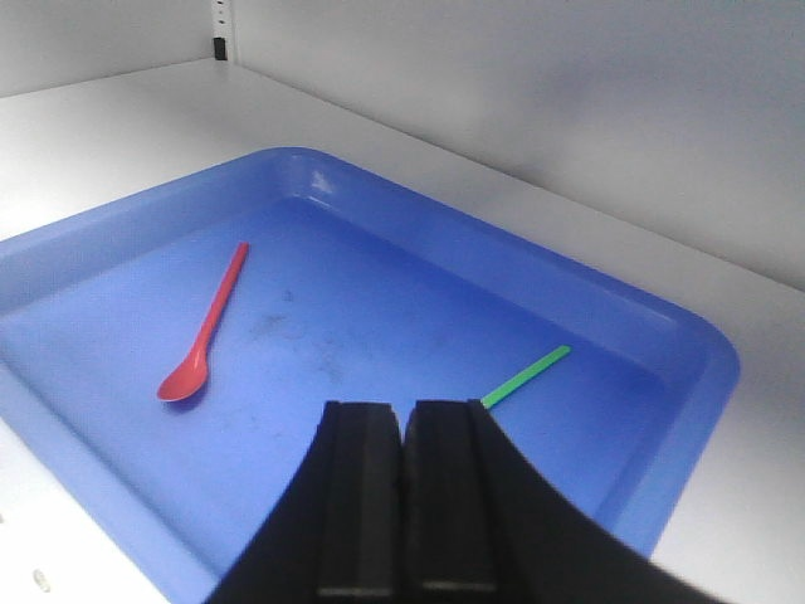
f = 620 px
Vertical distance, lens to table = 0.212m
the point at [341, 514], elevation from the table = 0.139m
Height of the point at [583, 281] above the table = 0.029m
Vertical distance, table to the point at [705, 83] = 0.105m
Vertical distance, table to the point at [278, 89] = 0.000m
